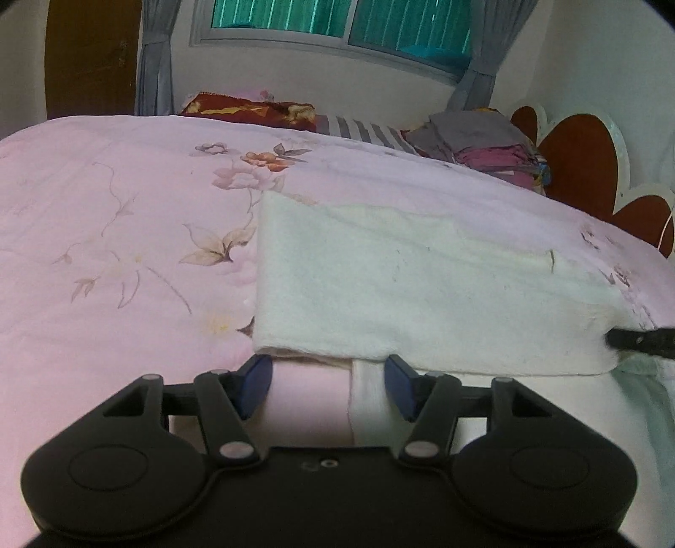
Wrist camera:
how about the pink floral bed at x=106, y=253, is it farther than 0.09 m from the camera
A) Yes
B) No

A)

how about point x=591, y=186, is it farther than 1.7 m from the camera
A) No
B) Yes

A)

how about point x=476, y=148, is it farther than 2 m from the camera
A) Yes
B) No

B)

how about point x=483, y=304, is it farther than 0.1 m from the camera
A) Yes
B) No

A)

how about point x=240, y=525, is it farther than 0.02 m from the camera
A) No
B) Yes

B)

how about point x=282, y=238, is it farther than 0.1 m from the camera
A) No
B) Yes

B)

